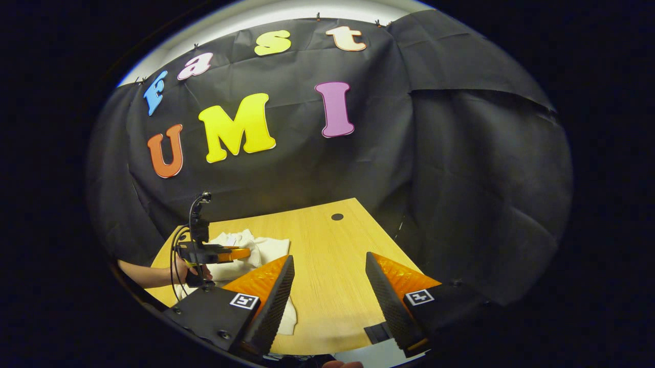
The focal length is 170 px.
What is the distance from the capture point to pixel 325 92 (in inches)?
25.50

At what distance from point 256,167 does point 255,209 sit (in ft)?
0.837

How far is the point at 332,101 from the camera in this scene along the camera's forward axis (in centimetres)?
67.1

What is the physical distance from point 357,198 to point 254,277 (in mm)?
842

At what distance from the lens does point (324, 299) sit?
1.113 feet

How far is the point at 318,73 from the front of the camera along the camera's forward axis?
0.606 metres

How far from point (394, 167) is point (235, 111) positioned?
0.886 meters

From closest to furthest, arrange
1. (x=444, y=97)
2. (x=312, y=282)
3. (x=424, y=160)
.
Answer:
1. (x=312, y=282)
2. (x=444, y=97)
3. (x=424, y=160)

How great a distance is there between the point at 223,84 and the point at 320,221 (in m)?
0.913

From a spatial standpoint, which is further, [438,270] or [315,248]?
[438,270]

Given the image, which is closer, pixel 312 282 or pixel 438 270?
pixel 312 282

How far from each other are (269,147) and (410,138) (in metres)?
0.737

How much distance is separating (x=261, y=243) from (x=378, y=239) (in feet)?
1.505

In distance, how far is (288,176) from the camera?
77.7 centimetres

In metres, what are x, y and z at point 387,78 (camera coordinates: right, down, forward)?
(0.317, -0.670, 0.657)

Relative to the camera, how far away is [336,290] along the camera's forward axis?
37.0cm

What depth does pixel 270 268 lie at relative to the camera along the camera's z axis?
0.117 metres

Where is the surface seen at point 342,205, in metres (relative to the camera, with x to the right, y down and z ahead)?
(0.075, 0.100, 0.848)

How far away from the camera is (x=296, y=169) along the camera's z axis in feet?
2.528

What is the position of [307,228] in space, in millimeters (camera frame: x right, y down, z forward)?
(-88, 195, 686)

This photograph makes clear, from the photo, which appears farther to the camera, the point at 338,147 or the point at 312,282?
the point at 338,147

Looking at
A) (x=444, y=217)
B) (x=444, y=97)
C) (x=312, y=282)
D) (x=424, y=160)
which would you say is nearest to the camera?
(x=312, y=282)

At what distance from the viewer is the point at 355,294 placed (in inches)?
13.66
